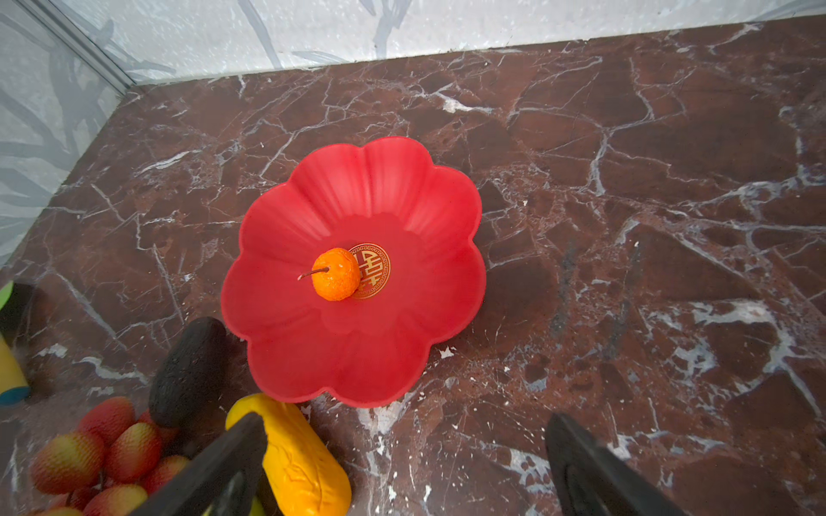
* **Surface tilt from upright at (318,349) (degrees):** 48
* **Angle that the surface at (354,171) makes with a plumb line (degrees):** 44
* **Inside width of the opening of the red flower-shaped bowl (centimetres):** 23.4
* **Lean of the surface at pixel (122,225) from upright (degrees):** 90
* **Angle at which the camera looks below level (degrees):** 63
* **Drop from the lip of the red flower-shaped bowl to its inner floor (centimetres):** 4.9
